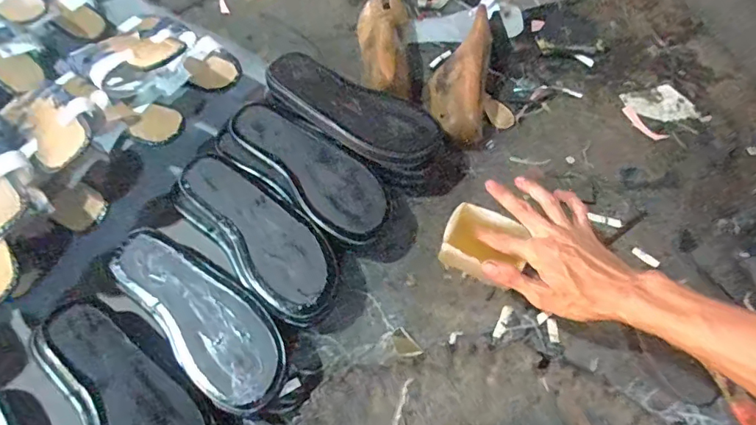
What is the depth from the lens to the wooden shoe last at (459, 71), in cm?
72.1
